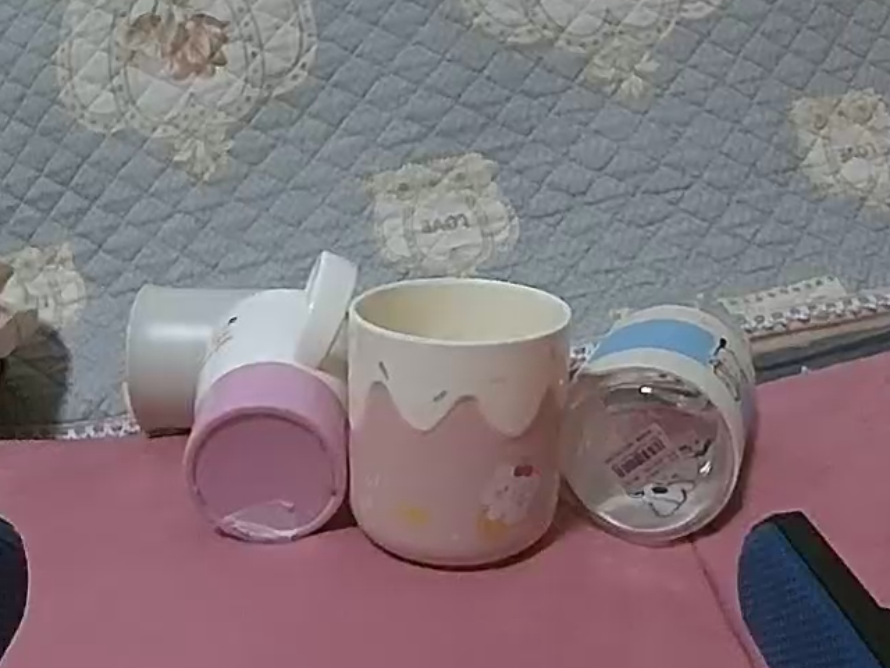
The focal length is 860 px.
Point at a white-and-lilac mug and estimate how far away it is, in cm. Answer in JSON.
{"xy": [269, 444], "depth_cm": 32.0}
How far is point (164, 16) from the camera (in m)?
0.583
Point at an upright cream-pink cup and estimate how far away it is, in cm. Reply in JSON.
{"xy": [456, 429], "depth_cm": 28.6}
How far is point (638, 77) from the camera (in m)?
0.549
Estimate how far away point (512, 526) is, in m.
0.300
